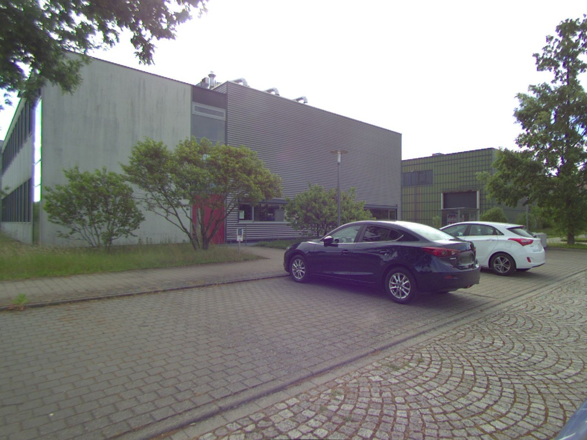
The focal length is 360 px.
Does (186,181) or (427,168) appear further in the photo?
(427,168)

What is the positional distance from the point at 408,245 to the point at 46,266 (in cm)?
846

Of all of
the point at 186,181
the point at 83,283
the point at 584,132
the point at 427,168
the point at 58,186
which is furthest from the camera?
the point at 427,168

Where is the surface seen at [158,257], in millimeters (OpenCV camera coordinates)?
(-3978, 1062, 10980)

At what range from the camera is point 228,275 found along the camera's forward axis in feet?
29.3

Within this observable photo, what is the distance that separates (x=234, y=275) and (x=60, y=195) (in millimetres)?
8081

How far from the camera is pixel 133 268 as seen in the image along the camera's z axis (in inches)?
382

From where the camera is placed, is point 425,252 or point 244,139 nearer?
point 425,252

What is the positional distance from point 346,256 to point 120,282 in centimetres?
476

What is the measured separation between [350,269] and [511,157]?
18.2 meters

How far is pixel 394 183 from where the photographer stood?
98.4ft

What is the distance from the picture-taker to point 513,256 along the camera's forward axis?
9.77 m

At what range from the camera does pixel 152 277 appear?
8.55m

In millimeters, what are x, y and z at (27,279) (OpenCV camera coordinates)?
(-5667, 1226, 8032)

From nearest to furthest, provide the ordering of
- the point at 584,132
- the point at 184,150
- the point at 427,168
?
the point at 184,150 → the point at 584,132 → the point at 427,168

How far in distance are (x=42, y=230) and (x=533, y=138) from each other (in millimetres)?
28219

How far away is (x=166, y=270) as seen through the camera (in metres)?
9.60

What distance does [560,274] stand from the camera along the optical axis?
10.1 m

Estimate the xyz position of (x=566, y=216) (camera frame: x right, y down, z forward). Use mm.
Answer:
(16471, -210, 21266)

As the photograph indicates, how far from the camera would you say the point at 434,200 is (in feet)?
162

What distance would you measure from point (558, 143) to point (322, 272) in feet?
64.9

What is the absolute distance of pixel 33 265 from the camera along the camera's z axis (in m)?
8.94

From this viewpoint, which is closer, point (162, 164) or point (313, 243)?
point (313, 243)
